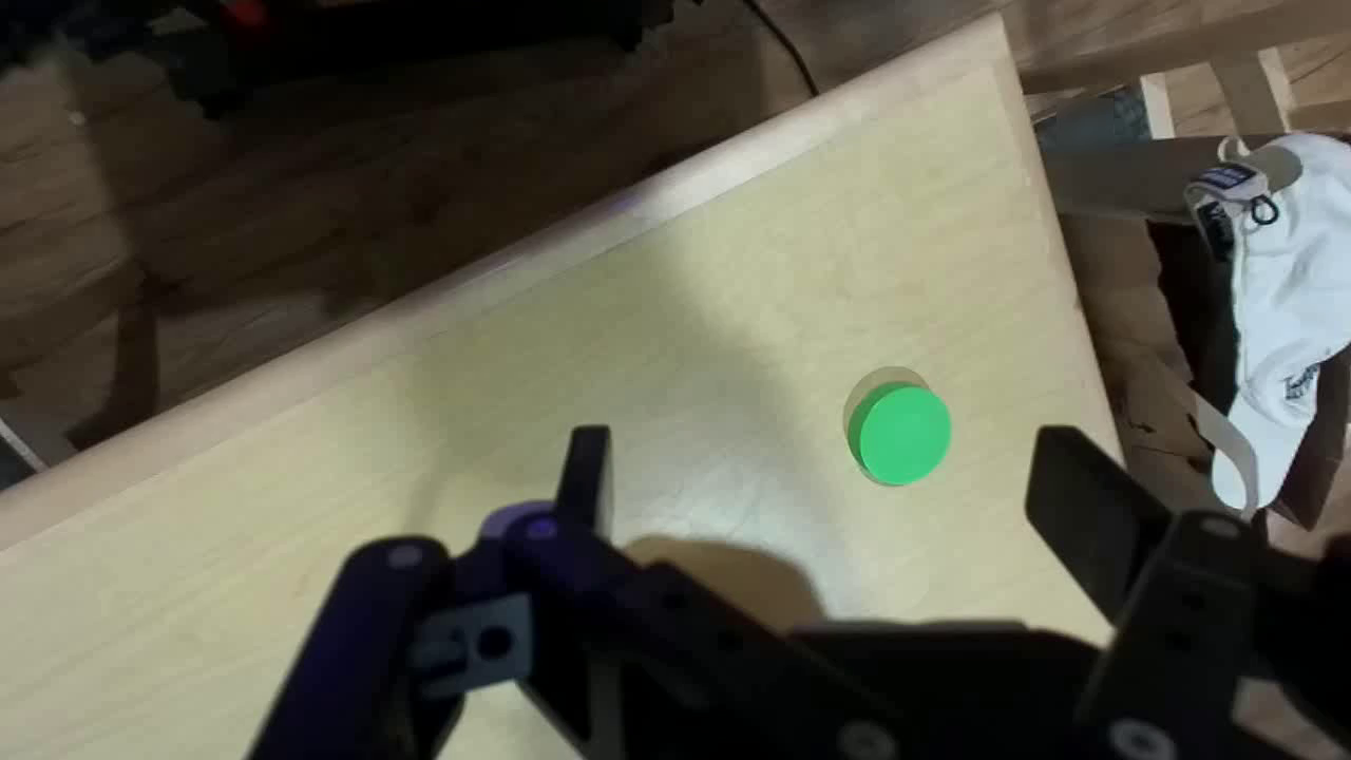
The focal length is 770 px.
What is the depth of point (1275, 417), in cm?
50.8
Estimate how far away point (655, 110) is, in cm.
121.1
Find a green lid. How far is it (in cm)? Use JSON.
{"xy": [905, 435], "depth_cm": 53.1}
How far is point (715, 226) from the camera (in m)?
0.482
